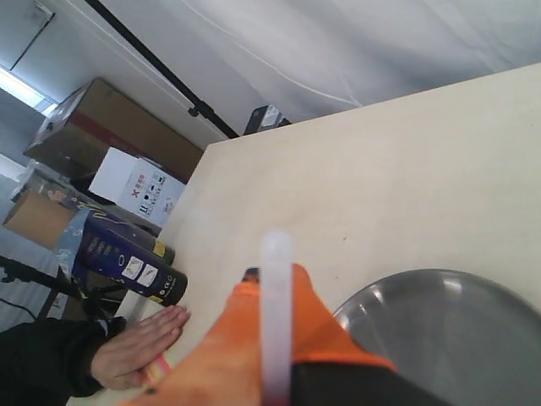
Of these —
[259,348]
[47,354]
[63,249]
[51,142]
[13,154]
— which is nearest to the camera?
[259,348]

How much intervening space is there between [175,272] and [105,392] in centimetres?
22.0

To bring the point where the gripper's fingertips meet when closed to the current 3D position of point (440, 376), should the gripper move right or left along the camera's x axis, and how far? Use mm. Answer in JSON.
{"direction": "right", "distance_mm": 148}

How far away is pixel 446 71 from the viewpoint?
61.9cm

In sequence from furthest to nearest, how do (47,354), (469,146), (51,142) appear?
(51,142) > (47,354) > (469,146)

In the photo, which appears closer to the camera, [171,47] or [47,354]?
[47,354]

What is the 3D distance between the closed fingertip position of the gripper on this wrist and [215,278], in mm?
581

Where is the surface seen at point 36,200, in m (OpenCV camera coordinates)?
(-0.333, 0.023, 0.604)

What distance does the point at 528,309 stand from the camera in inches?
13.27

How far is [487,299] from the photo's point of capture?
36.6 cm

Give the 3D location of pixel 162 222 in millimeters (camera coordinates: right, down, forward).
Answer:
(-420, 149, 1647)

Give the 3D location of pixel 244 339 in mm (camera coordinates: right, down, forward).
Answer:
(-5, 29, 80)

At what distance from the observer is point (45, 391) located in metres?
0.67

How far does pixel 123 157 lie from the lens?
1581mm

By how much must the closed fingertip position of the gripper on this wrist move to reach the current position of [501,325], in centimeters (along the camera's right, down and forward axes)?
(19.2, 8.3, 22.9)

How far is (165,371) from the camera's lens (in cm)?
63.6

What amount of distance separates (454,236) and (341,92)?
390 mm

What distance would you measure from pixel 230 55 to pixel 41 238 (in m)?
0.45

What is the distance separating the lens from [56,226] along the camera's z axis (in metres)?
0.60

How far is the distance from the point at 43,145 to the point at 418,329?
6.094 feet

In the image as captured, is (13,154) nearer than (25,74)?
No

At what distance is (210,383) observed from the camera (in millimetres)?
65

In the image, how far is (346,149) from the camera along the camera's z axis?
25.11 inches

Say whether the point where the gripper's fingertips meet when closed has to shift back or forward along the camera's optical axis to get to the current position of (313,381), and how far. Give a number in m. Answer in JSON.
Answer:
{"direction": "back", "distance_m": 0.056}

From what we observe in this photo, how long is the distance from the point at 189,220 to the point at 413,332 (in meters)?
0.56

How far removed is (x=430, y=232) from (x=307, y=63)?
15.42 inches
